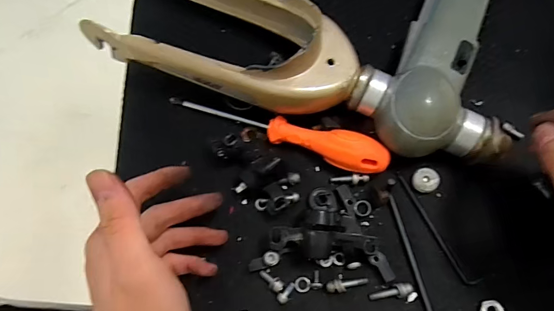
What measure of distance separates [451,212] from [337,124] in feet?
0.41

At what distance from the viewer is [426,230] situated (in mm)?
308

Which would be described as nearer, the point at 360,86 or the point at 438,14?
the point at 360,86

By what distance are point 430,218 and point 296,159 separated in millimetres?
127

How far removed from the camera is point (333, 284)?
0.29 metres

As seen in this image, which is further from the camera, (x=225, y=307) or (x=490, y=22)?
(x=490, y=22)

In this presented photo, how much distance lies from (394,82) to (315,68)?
2.59 inches

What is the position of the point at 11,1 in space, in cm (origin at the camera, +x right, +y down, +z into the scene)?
(-62.6, -36.3, 90.0)

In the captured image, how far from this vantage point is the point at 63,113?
1.01 metres

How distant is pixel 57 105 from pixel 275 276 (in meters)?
0.93

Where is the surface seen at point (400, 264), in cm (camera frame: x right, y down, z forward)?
(10.2, 9.0, 30.1)

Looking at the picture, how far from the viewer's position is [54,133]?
3.260 ft

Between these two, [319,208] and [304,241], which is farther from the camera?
[319,208]

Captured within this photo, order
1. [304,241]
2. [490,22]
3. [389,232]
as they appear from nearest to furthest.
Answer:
[304,241]
[389,232]
[490,22]

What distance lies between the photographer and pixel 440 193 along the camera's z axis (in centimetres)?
31.7

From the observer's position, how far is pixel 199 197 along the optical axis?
0.936ft

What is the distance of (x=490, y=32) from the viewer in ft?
1.16

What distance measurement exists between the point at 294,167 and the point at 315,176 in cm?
2.0

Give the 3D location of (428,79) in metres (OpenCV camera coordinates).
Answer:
(0.127, -0.064, 0.305)

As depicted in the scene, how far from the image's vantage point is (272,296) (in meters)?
0.30

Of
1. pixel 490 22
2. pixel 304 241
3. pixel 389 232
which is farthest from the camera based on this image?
pixel 490 22

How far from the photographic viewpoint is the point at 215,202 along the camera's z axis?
0.29m

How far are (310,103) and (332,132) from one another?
0.104 ft
